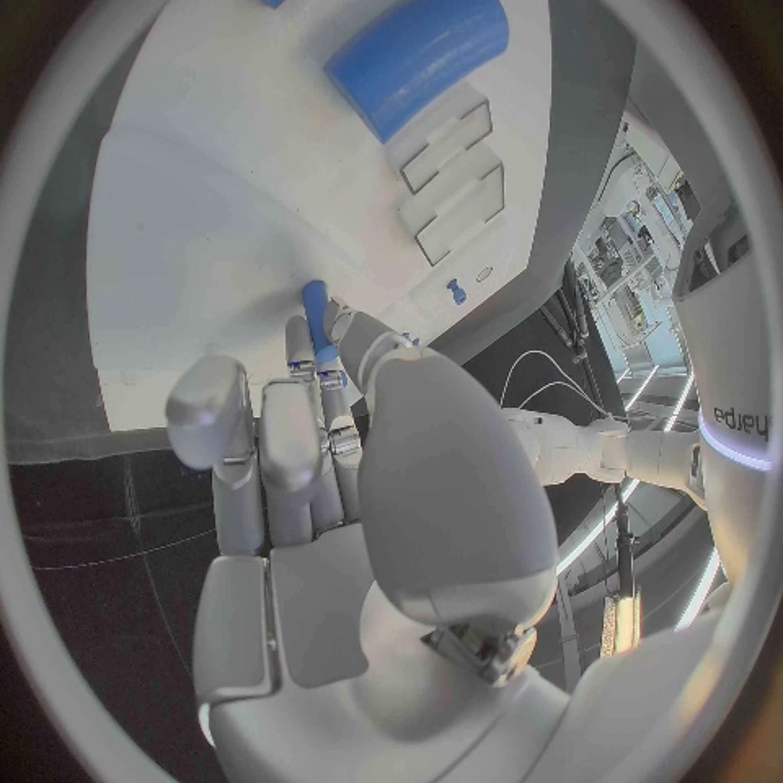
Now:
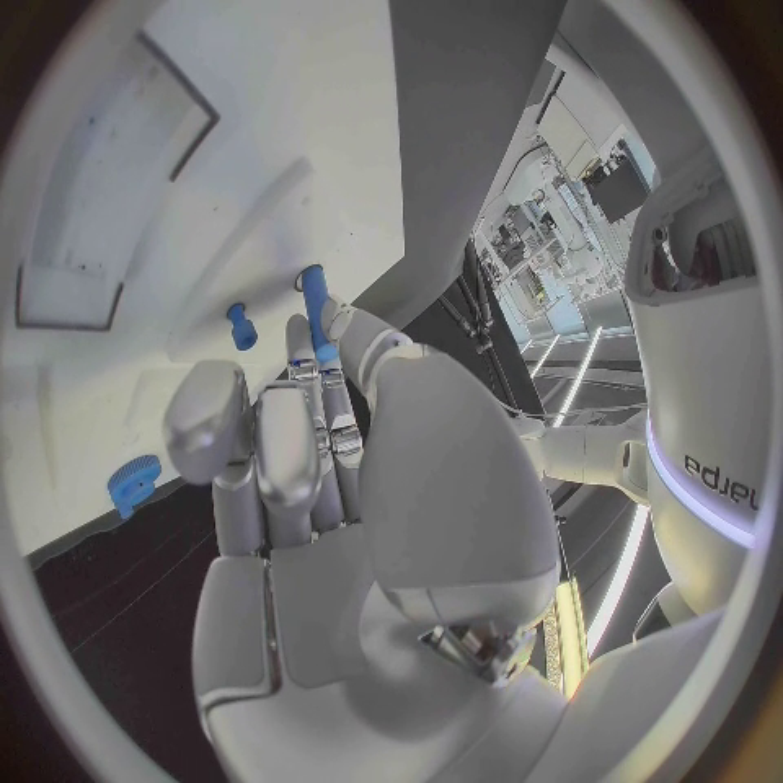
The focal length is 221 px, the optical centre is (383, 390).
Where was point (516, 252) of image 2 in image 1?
[614, 268]
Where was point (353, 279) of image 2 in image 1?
[495, 280]
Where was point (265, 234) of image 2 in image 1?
[475, 246]
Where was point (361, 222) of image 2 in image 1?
[510, 245]
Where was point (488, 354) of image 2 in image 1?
[583, 364]
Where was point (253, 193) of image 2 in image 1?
[479, 227]
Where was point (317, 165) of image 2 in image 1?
[502, 218]
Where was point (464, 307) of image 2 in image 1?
[562, 318]
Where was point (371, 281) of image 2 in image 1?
[503, 283]
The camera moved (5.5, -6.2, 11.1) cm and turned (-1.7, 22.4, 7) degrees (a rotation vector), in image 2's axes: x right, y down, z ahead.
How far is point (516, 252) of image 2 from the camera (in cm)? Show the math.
Match in image 1: (614, 268)
Lens distortion: too large to triangulate
Depth: about 268.0 cm
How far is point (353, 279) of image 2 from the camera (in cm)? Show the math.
Match in image 1: (495, 280)
Lens distortion: too large to triangulate
Depth: about 19.6 cm
